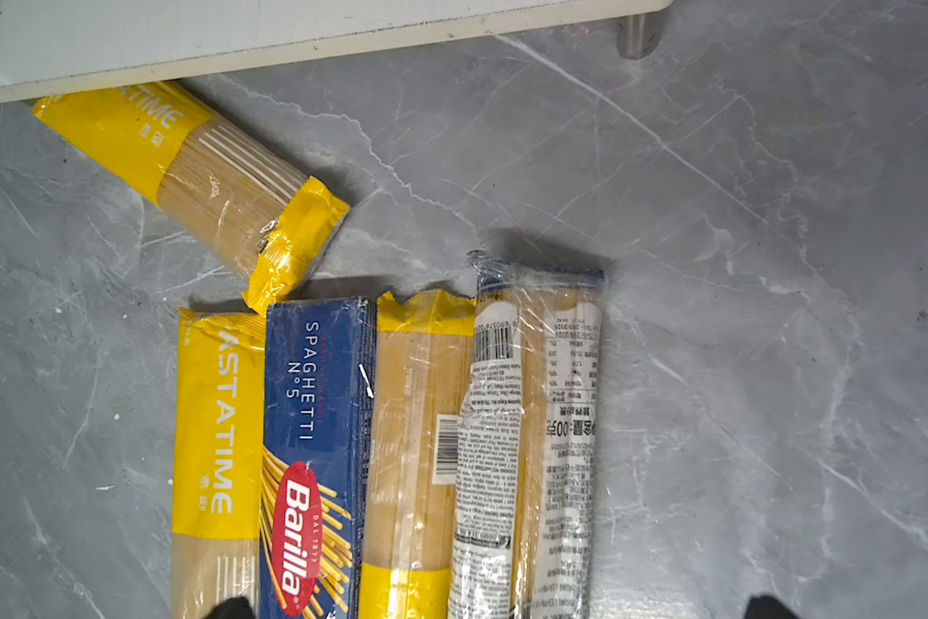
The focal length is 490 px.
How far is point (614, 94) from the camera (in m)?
0.310
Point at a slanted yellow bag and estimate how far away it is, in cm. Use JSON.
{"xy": [265, 215], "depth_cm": 32.6}
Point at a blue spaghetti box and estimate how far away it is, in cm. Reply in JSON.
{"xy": [319, 396], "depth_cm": 30.5}
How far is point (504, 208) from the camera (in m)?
0.322
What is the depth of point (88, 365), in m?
0.397
